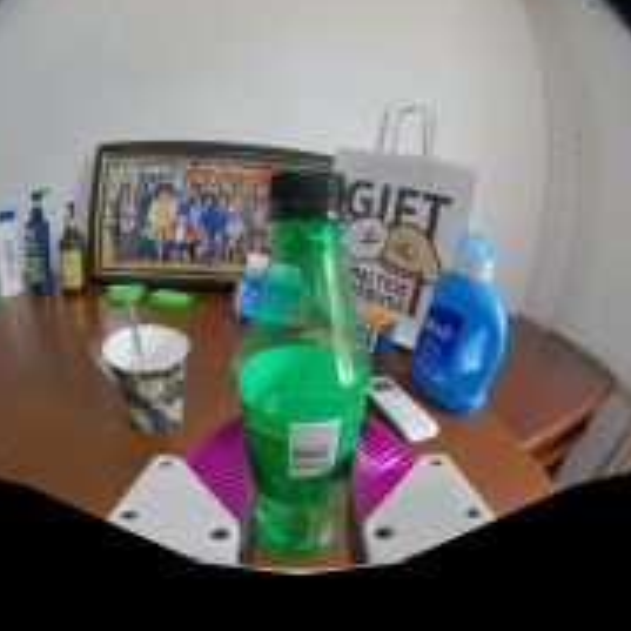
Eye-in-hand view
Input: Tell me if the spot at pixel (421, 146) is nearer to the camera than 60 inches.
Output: yes
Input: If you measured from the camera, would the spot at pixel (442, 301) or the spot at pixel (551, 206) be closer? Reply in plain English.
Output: That would be the spot at pixel (442, 301).
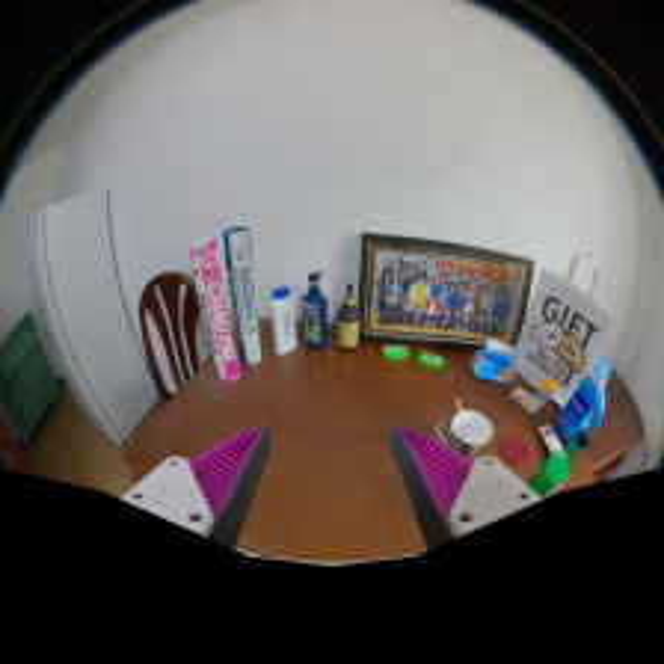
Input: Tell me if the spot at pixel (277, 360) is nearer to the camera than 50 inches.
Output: yes
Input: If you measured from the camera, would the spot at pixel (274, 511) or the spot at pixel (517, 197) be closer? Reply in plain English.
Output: That would be the spot at pixel (274, 511).
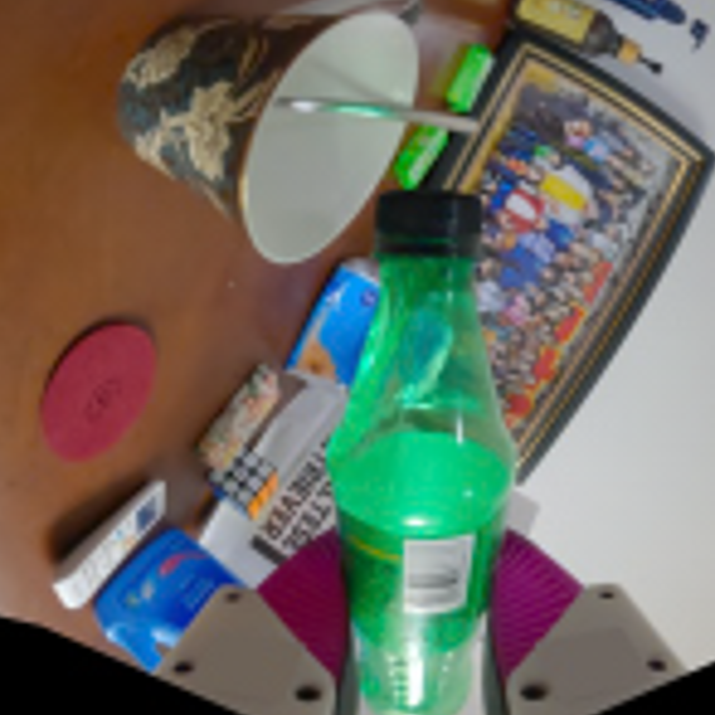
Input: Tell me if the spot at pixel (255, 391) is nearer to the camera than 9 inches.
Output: no
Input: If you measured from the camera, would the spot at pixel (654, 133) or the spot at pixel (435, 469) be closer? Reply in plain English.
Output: That would be the spot at pixel (435, 469).
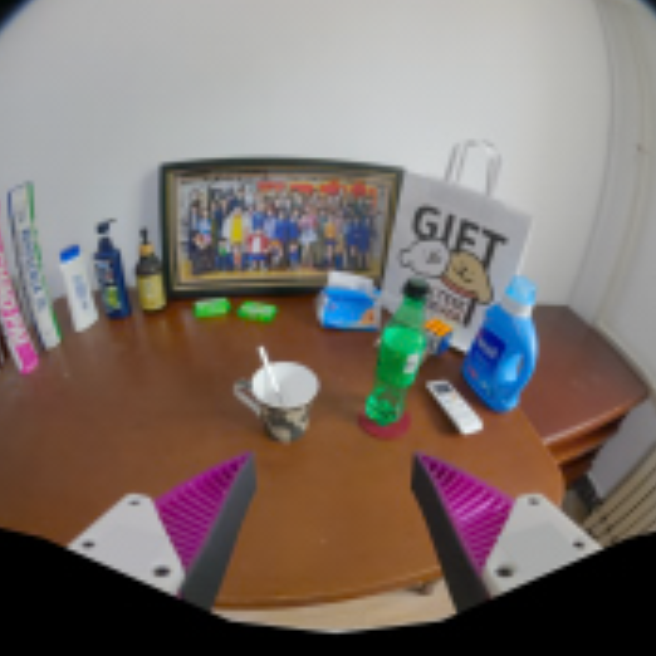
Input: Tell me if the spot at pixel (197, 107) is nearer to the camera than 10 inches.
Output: no
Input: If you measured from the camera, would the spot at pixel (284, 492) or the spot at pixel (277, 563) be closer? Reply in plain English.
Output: That would be the spot at pixel (277, 563).
